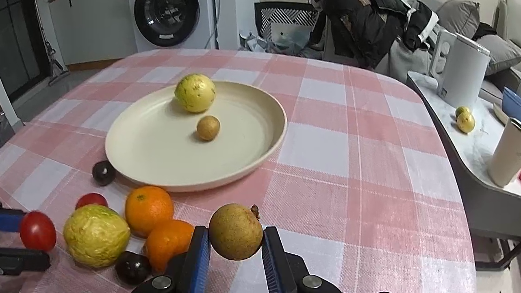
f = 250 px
I'm about to grab the small brown round fruit at <235, 231>. How wide is it?
Answer:
1.0 inches
In this picture, how far from the camera is the small brown round fruit at <235, 231>?
(A) 7.3 inches (B) 4.1 inches
Answer:
B
Of the two, the desk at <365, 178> and the yellow-green fruit at <194, 94>, which one is farther back?
(A) the desk (B) the yellow-green fruit
Answer:
B
